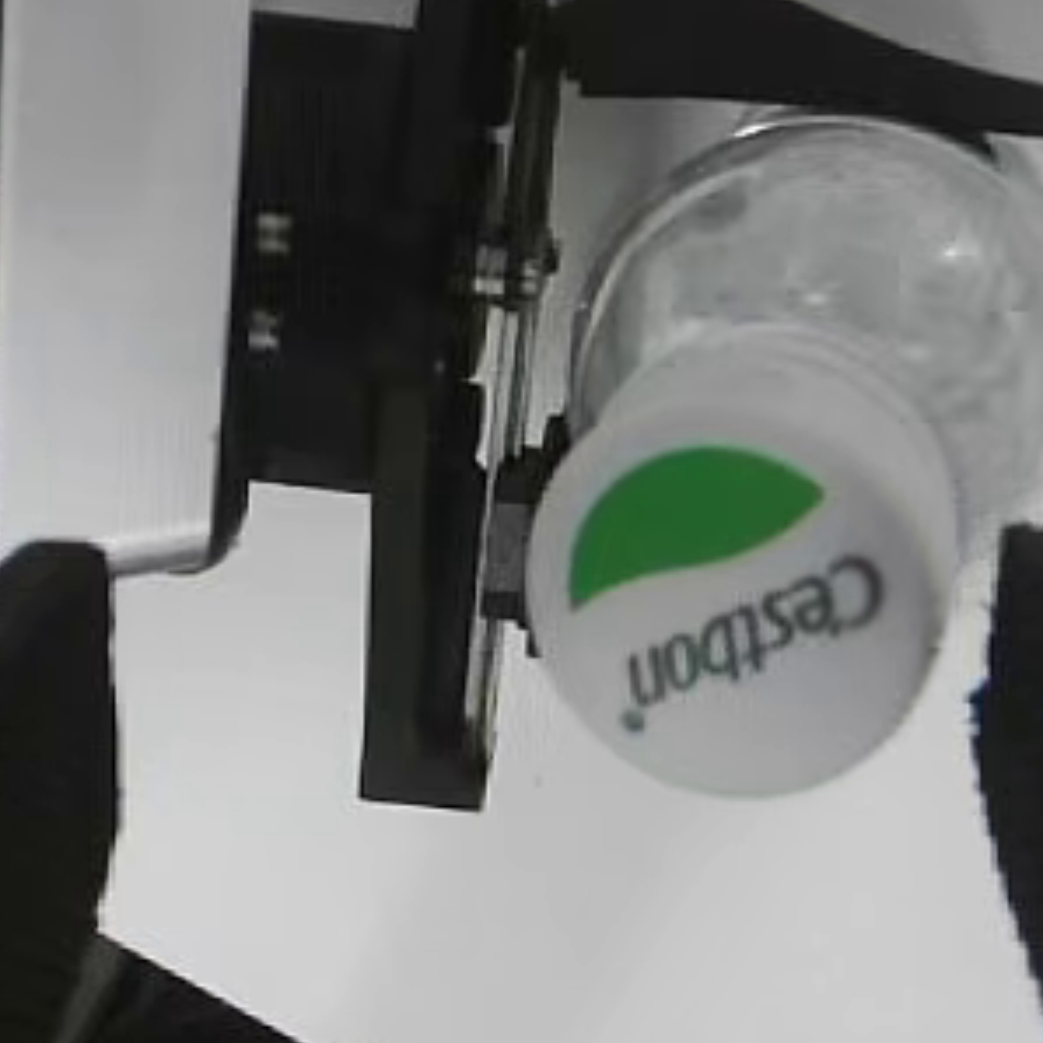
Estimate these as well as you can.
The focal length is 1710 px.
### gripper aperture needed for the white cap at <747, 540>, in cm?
3.2 cm.

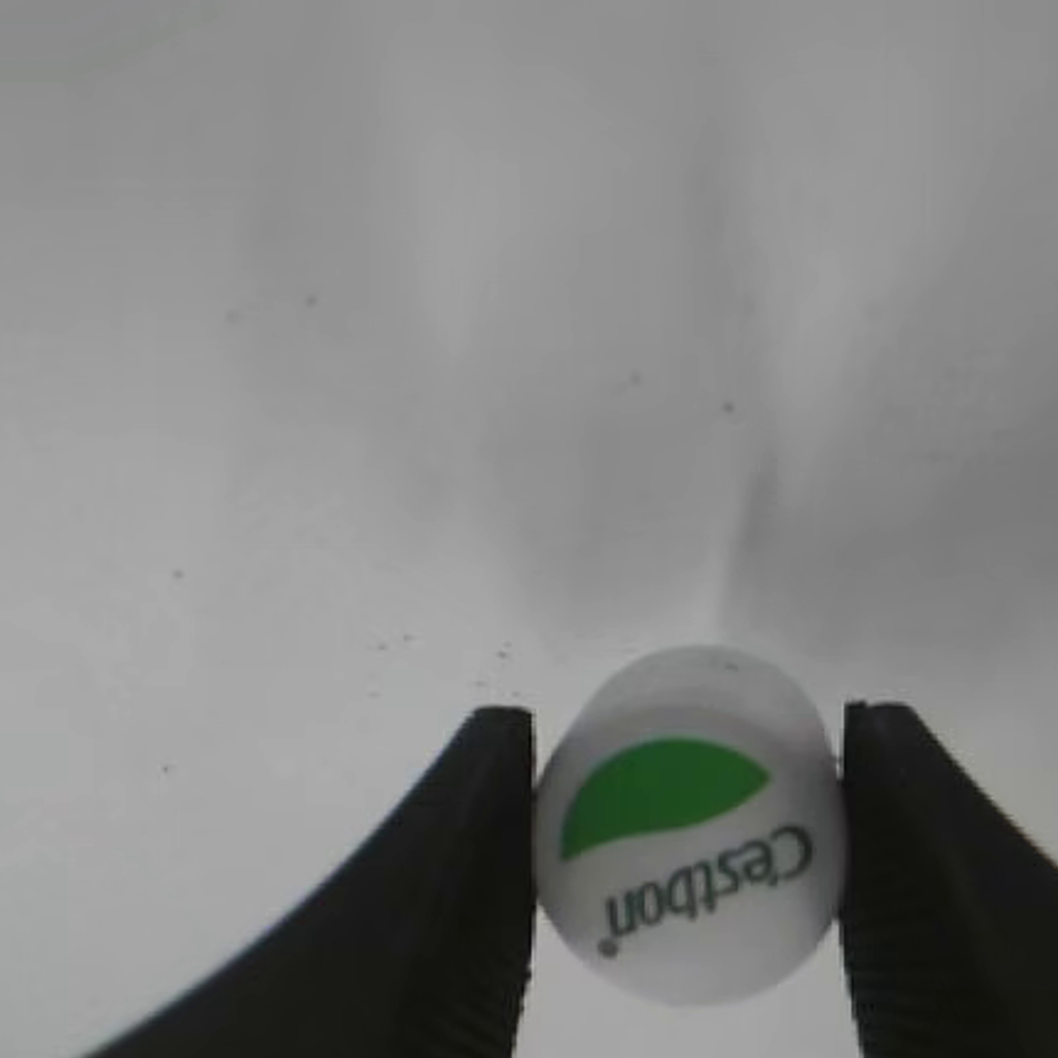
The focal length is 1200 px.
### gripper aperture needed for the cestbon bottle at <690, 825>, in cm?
2.7 cm.

